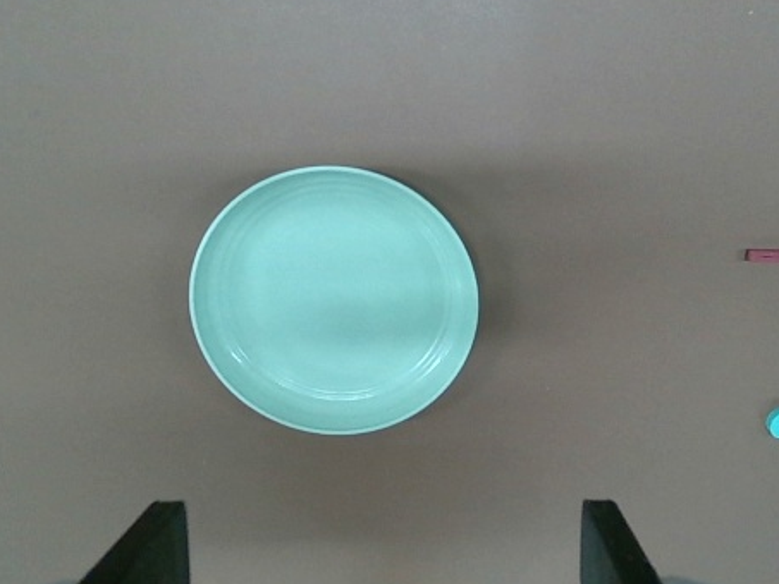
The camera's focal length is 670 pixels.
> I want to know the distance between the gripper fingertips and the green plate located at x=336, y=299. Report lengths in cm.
32.1 centimetres
